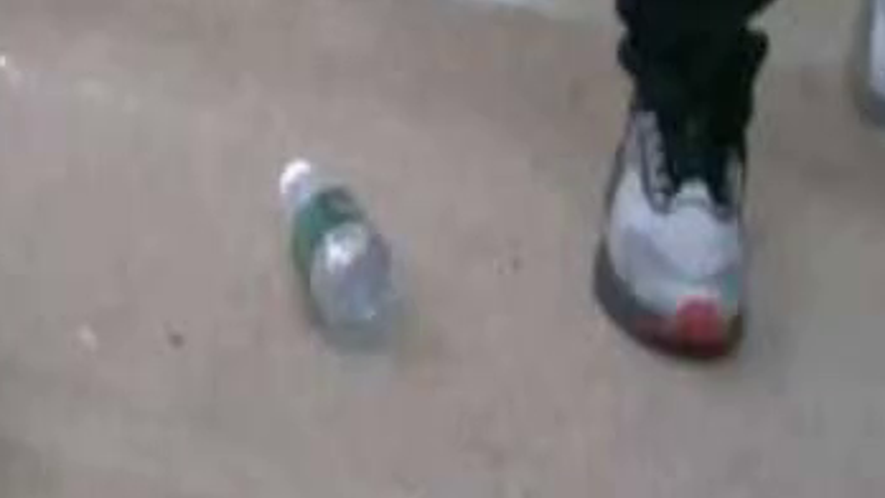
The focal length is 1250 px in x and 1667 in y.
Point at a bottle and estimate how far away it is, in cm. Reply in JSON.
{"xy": [339, 255], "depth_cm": 87.0}
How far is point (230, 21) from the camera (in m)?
1.33
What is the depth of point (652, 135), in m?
0.96
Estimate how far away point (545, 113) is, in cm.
121.8
